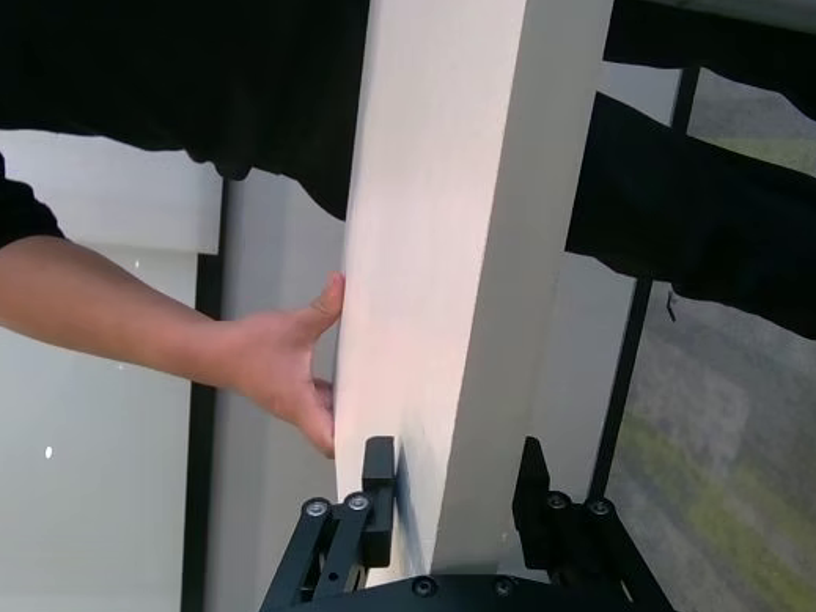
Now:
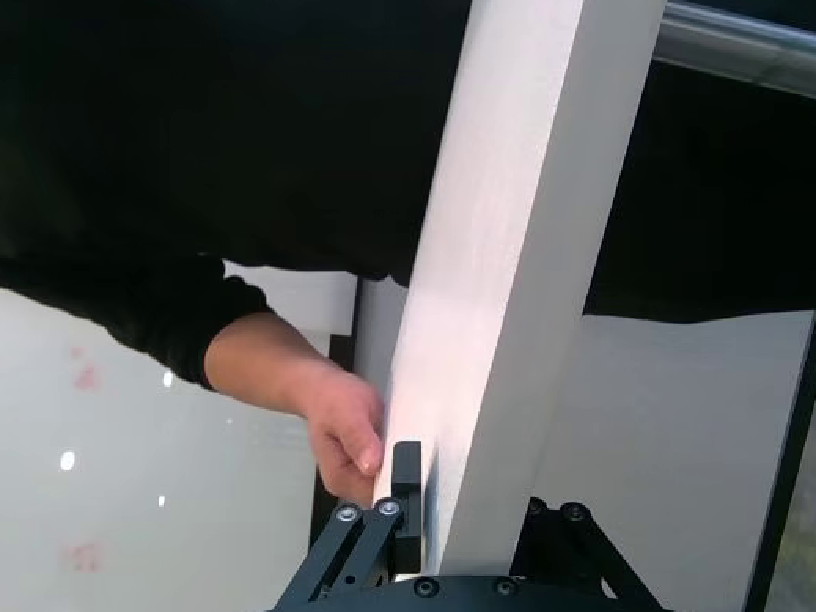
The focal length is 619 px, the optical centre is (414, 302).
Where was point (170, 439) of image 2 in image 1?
[35, 365]
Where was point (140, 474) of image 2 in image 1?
[4, 402]
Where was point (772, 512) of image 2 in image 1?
[613, 405]
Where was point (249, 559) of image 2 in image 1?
[127, 478]
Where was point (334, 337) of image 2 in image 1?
[201, 258]
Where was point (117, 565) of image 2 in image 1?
out of view
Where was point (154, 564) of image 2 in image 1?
[27, 490]
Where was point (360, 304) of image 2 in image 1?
[227, 219]
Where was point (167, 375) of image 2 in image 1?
hidden
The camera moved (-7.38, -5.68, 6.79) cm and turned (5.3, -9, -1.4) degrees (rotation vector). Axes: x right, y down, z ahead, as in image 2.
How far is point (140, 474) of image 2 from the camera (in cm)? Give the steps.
Same point in image 1: (4, 402)
Lens distortion: small
Without the rotation = (4, 402) rotated by (-5.3, 9, 1.4) degrees = (123, 442)
Disparity in y = 442 - 474 = -32 px
Pixels from centre = 442 - 302 = 140 px
Depth = (focal length * move down - pixels from centre * move ahead) / disparity = (619 * (-5.68) - 140 * 6.79) / (-32) = (-3515.92 - 950.6) / (-32) = -4466.52 / (-32) = 139.6 cm
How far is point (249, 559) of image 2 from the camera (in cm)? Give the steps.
Same point in image 1: (127, 478)
Lens distortion: small
Without the rotation = (127, 478) rotated by (-5.3, 9, 1.4) degrees = (227, 524)
Disparity in y = 524 - 559 = -35 px
Pixels from centre = 524 - 302 = 222 px
Depth = (focal length * move down - pixels from centre * move ahead) / disparity = (619 * (-5.68) - 222 * 6.79) / (-35) = (-3515.92 - 1507.38) / (-35) = -5023.3 / (-35) = 143.5 cm
